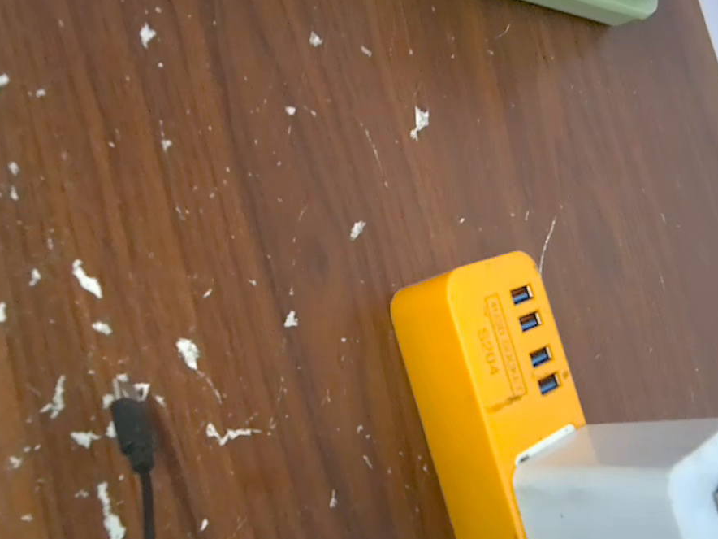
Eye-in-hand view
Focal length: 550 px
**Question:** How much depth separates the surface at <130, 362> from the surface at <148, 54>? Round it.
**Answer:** 3 cm

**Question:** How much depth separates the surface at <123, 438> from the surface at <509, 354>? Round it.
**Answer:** 5 cm

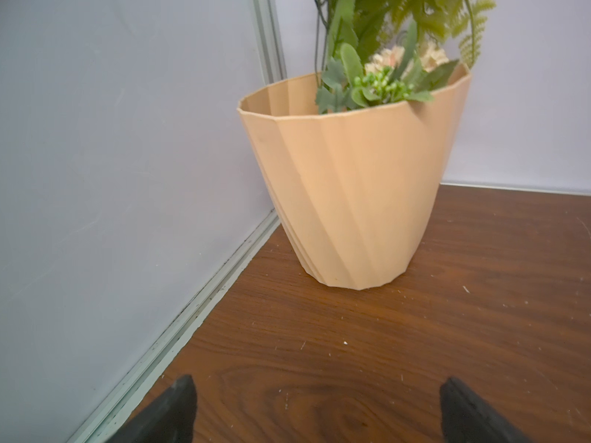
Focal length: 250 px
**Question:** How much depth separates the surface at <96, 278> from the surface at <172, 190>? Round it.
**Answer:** 6 cm

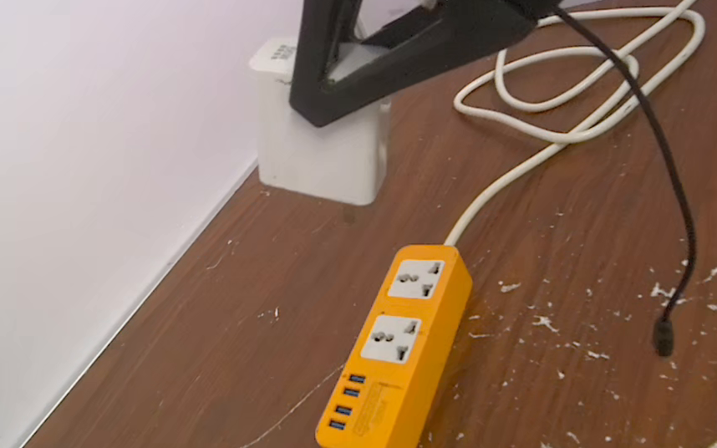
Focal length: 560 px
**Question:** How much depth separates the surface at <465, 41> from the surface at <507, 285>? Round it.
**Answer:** 27 cm

